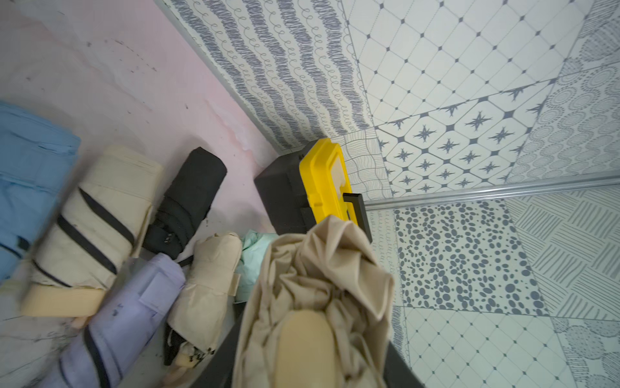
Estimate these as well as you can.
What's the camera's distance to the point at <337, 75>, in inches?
17.7
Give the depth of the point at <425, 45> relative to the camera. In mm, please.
387
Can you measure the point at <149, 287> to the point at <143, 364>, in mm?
110
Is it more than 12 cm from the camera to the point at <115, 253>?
Yes
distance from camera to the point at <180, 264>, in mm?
320
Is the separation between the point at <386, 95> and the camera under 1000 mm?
Yes
